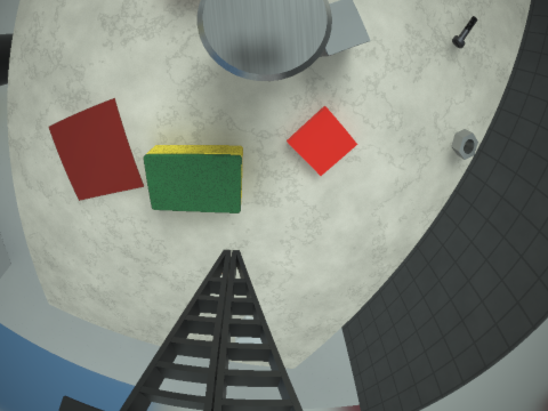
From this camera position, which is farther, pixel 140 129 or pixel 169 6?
pixel 140 129

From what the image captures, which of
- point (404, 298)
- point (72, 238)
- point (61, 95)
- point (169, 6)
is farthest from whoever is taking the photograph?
point (404, 298)

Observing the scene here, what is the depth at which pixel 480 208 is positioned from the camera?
418 millimetres

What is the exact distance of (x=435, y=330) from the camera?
430mm

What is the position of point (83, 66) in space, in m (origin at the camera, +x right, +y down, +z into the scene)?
(-0.200, -0.150, 0.191)

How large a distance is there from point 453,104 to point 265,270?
334mm

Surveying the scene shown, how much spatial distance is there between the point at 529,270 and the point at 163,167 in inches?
22.29

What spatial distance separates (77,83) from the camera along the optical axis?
199mm

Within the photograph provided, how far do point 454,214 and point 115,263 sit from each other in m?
0.674

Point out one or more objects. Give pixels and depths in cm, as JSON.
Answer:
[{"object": "sponge", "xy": [195, 177], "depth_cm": 23.7}, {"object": "nut", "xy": [468, 146], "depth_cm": 26.3}, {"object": "can", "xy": [264, 35], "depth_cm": 11.4}, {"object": "block", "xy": [345, 27], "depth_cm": 16.7}, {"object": "bolt", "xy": [459, 38], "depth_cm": 18.7}, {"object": "tile", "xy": [322, 140], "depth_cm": 25.3}]

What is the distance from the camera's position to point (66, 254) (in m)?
0.324

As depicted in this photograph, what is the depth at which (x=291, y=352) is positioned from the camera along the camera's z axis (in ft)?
1.653

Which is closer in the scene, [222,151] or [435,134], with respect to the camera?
[222,151]

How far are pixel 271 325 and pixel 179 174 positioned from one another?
33.5 centimetres

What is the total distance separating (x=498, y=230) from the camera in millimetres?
362

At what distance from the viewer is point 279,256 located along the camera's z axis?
1.124 ft

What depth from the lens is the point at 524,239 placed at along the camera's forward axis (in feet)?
0.983

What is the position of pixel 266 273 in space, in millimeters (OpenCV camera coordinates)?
(-10, 97, 359)
